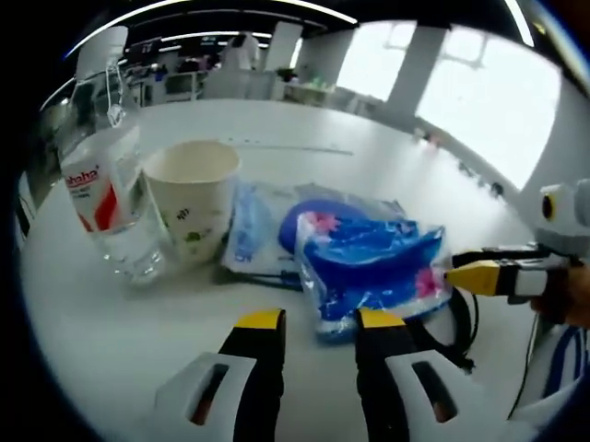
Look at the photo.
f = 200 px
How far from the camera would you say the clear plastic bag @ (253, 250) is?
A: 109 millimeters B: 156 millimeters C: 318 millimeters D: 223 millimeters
B
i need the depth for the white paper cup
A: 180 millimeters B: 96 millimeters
B
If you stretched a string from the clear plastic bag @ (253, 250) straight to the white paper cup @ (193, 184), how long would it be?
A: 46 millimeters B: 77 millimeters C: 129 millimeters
B
